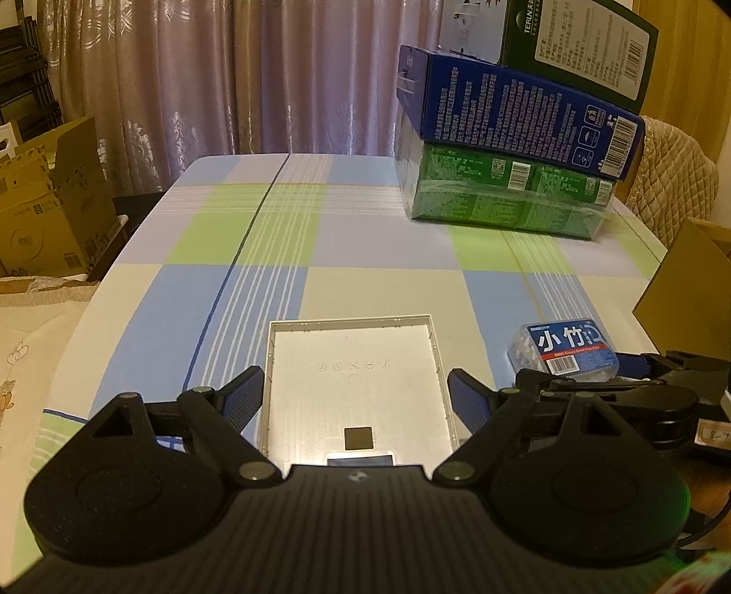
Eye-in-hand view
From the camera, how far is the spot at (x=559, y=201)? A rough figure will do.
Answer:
Approximately 34 centimetres
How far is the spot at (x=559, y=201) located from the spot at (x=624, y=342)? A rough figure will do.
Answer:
Approximately 18 centimetres
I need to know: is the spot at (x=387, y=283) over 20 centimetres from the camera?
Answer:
Yes
